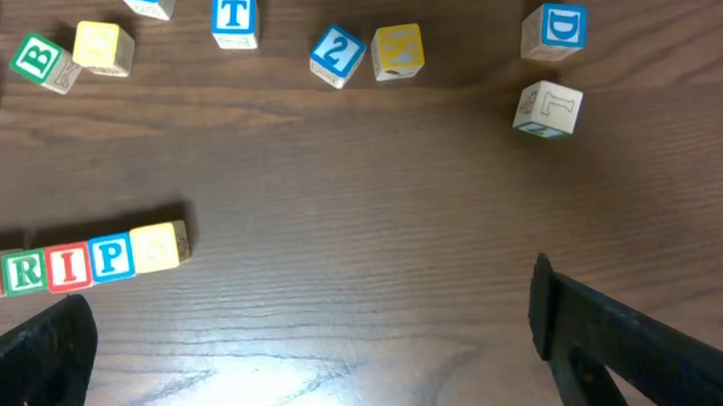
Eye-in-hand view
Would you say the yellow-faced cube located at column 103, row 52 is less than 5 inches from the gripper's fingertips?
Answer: no
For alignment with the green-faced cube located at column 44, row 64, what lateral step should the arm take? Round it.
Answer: 18 centimeters left
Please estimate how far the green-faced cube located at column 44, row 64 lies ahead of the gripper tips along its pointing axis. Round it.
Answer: around 23 centimeters
